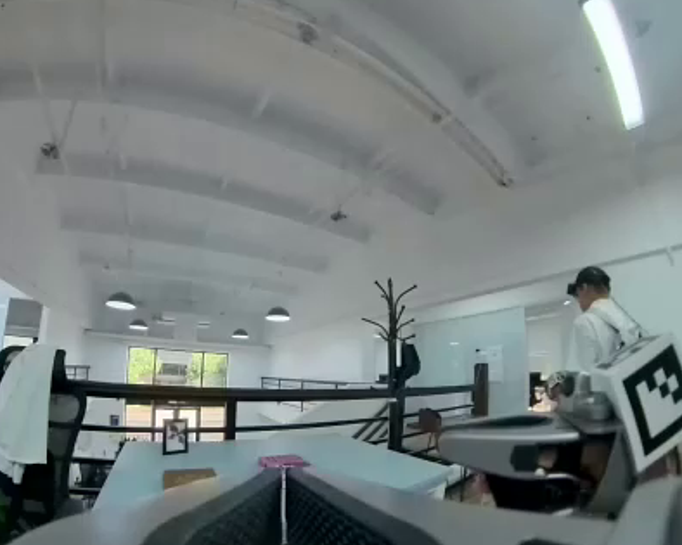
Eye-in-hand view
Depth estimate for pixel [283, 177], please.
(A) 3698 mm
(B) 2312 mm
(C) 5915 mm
A

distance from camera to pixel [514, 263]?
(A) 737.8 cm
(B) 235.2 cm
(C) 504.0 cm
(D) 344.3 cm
D

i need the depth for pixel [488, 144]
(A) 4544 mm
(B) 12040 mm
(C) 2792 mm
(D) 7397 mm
C

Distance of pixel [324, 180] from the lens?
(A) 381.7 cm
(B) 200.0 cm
A

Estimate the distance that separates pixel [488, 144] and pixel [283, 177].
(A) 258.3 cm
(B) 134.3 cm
A

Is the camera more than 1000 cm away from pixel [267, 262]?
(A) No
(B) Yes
A

